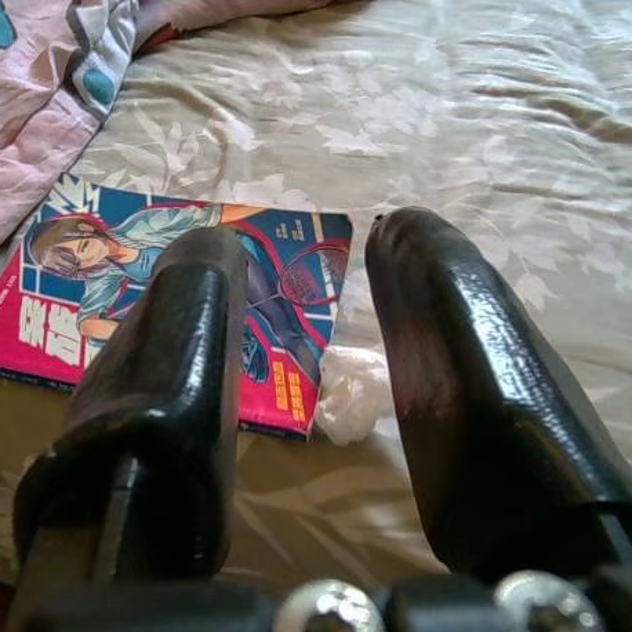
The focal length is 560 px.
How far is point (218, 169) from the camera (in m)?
0.41
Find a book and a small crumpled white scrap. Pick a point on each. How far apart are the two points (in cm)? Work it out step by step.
Book: at (126, 253), depth ≈ 34.9 cm
Small crumpled white scrap: at (352, 395), depth ≈ 30.1 cm
Gap in the image plane ≈ 16.1 cm
Depth gap = 34.9 − 30.1 = 4.8 cm
Total distance = √(gap in the image plane² + depth gap²) = √(16.1² + 4.8²) = 16.8 cm
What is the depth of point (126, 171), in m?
0.41
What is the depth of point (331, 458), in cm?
29.5
